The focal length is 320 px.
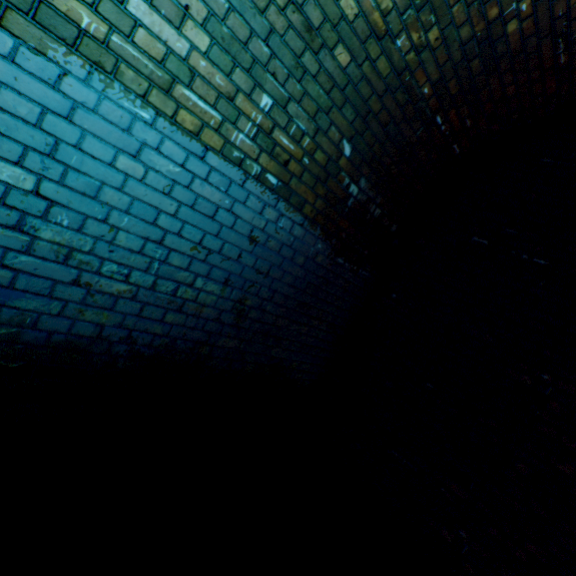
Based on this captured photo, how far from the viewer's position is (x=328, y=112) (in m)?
2.20

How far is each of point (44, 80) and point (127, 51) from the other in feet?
1.24

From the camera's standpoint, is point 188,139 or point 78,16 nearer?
point 78,16

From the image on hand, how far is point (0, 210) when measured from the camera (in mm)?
1427

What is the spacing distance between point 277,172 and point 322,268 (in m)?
1.00

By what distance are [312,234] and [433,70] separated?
1528 mm

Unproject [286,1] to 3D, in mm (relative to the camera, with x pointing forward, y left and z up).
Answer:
(1708, 4, 1586)

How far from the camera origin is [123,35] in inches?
56.1

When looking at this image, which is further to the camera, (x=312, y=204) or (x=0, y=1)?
(x=312, y=204)

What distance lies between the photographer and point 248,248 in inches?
90.8

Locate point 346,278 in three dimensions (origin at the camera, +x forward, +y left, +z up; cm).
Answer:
(314, -58, 10)

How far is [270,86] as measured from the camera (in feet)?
6.24

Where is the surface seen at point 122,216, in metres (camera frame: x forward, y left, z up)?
(1.73, 0.89, 0.39)

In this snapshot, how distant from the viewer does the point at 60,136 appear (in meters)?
1.45

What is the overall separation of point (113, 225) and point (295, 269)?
4.54 ft

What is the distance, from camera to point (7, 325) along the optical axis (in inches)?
63.4

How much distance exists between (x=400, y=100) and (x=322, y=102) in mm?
728

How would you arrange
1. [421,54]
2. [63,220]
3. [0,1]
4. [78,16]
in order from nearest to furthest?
[0,1]
[78,16]
[63,220]
[421,54]

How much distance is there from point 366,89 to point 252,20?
3.09 feet

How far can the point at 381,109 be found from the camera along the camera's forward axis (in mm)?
2405

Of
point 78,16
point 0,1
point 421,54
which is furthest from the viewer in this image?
point 421,54

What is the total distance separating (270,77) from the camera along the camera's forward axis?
1.88 m

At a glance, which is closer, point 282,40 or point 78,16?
point 78,16
